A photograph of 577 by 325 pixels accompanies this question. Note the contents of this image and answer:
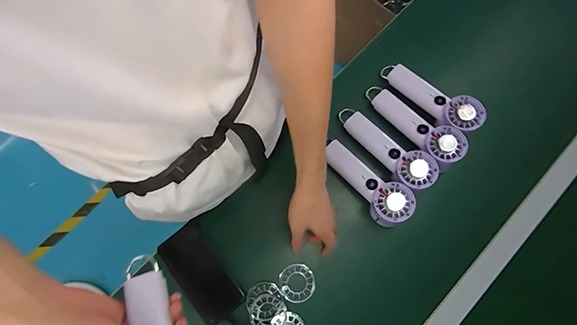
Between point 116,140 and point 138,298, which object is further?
point 138,298

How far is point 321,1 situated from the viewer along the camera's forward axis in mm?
294

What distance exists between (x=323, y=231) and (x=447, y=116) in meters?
0.288

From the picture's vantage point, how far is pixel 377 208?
520mm

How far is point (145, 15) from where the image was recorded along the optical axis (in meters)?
0.219

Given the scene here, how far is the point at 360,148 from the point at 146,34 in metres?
0.423

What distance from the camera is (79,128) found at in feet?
0.899

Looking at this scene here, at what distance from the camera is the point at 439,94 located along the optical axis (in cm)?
57.6

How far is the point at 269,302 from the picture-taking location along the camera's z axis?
53.6cm

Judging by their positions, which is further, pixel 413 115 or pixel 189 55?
pixel 413 115

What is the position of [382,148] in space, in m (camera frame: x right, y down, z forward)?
(0.158, -0.024, 0.559)

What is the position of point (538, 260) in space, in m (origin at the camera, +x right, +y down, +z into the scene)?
(0.464, 0.183, 0.617)

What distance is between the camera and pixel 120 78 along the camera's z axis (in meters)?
0.226

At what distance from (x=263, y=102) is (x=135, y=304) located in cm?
26.5

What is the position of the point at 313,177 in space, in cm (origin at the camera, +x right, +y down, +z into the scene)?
(3.1, 1.9, 41.4)

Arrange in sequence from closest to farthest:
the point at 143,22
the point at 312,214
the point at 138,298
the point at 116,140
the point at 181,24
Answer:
the point at 143,22 < the point at 181,24 < the point at 116,140 < the point at 138,298 < the point at 312,214

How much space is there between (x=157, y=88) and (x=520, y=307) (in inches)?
29.96

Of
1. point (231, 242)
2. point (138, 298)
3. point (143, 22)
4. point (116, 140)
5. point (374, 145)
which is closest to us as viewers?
point (143, 22)

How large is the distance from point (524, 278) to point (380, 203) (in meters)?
0.366

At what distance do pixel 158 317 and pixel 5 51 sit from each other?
0.880 ft

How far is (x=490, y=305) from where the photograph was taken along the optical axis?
0.693 m

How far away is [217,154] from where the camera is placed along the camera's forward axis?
1.273ft
